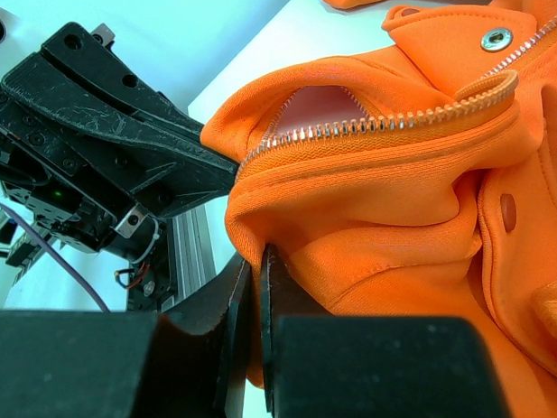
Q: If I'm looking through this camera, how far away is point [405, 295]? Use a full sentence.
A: The distance from the camera to point [405, 295] is 0.132 meters.
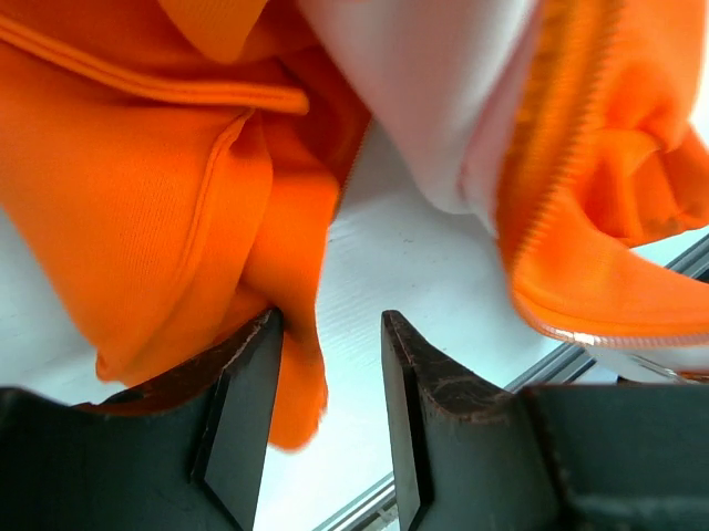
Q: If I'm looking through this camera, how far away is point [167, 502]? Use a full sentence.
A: The distance from the camera to point [167, 502] is 0.063 meters.
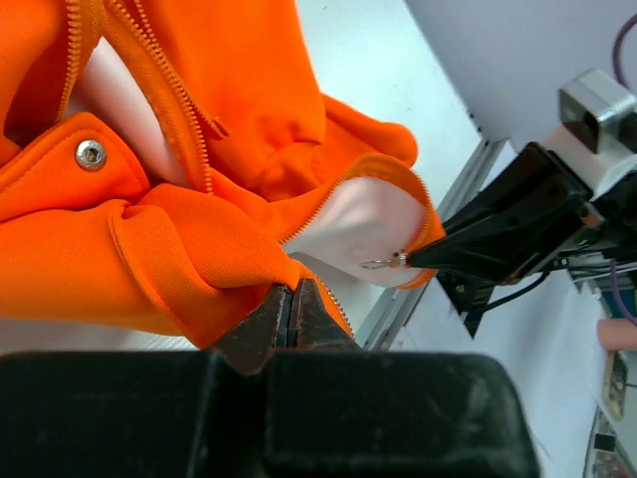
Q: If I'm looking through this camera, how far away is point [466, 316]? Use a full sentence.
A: The distance from the camera to point [466, 316] is 0.535 meters.
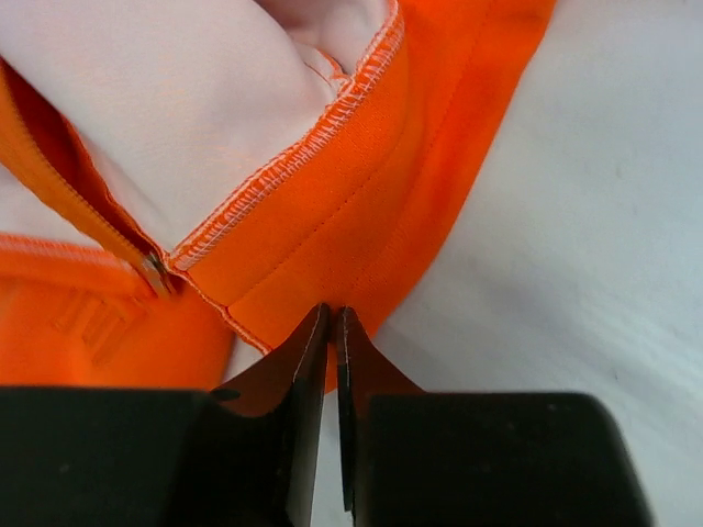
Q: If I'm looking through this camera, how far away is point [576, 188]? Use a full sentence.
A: The distance from the camera to point [576, 188] is 0.144 meters.
